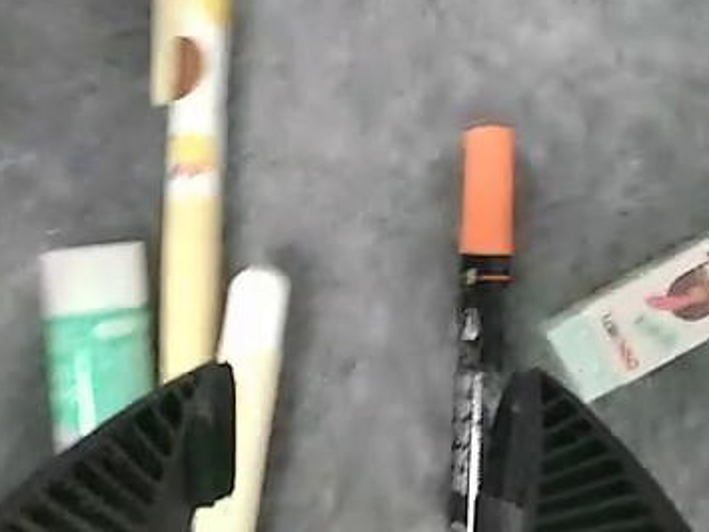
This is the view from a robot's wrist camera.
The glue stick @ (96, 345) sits 18.1 cm from the camera.
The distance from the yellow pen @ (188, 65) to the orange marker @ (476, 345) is 8.3 cm.
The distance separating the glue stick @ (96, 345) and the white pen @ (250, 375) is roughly 3.2 cm.
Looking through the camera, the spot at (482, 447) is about 18.7 cm away.
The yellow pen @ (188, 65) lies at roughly 18.5 cm from the camera.
